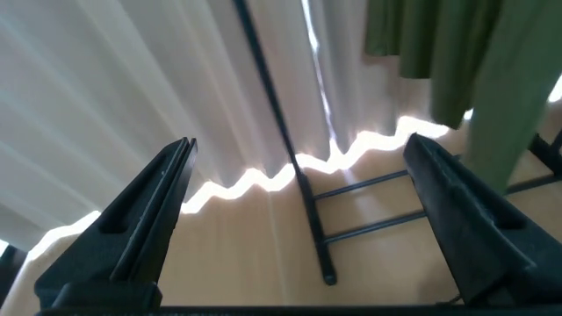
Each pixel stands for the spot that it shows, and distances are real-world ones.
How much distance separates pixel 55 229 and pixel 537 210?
5.437 feet

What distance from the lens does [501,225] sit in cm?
9.8

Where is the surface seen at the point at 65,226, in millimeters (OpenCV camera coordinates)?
(-854, 280, 1153)

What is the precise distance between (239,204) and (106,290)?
100.6 cm

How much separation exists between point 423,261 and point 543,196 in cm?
38.2

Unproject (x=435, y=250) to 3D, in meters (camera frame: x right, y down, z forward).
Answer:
(0.432, 0.256, 0.776)

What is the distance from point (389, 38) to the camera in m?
0.67

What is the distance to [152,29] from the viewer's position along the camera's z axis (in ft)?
2.20

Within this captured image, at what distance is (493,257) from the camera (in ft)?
0.30

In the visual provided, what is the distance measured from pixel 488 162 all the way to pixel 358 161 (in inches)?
22.39

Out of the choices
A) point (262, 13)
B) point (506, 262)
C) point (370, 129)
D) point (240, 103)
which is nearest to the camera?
point (506, 262)

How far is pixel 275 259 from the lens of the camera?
89.6cm

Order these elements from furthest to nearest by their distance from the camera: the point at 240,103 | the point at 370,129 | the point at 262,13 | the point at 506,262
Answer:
the point at 370,129, the point at 240,103, the point at 262,13, the point at 506,262

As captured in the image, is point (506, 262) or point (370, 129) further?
point (370, 129)

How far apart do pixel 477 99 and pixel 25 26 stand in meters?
0.89

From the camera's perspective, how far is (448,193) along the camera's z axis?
0.371ft

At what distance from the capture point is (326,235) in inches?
34.95

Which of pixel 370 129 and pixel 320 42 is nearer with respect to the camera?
pixel 320 42

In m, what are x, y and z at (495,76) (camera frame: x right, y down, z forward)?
(0.292, -0.107, 0.378)

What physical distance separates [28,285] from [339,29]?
4.790 ft

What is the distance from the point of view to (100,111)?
805 mm

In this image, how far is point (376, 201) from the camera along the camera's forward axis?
0.92 meters

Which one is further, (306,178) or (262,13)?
(306,178)
